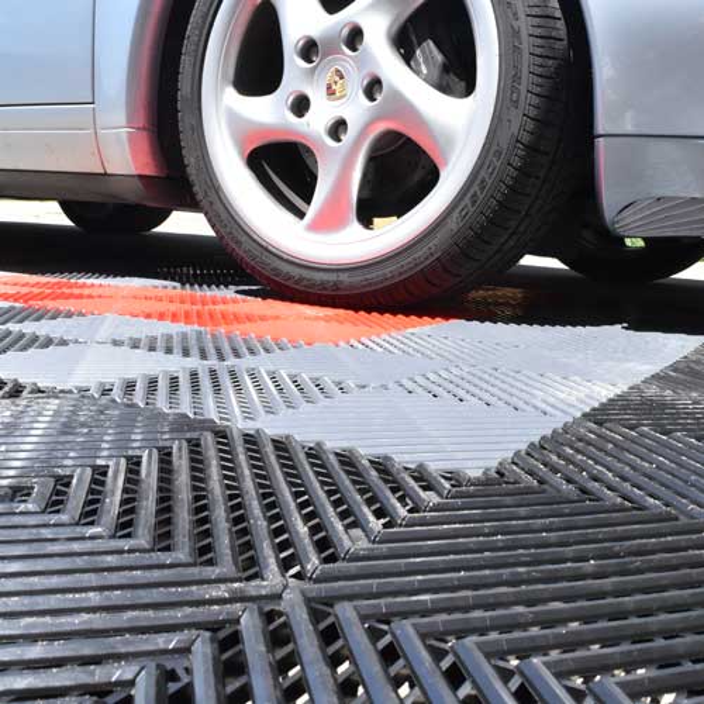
Of the car wheel at pixel (113, 217) and the porsche wheel center cap at pixel (337, 80), nearest the camera position is the porsche wheel center cap.
Measured across, the wheel spoke at pixel (423, 111) comes to 0.08 m.
The physical width of the porsche wheel center cap at pixel (337, 80) comes out to 0.07 m.
The image puts the wheel spoke at pixel (423, 111) at a depth of 1.75 m.
